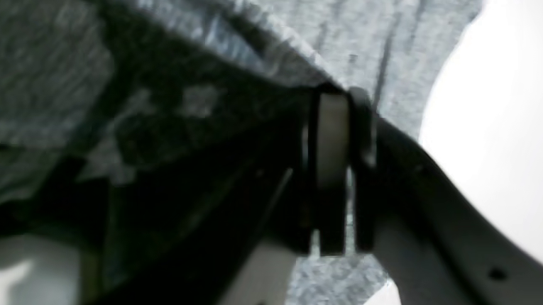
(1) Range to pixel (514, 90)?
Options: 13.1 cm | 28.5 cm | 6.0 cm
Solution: 28.5 cm
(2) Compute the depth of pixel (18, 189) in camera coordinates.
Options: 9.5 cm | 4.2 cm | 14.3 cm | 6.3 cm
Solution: 14.3 cm
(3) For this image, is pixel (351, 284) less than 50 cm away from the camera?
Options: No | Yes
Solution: Yes
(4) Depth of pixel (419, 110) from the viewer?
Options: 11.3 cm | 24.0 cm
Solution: 24.0 cm
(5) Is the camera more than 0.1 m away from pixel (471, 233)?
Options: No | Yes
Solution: No
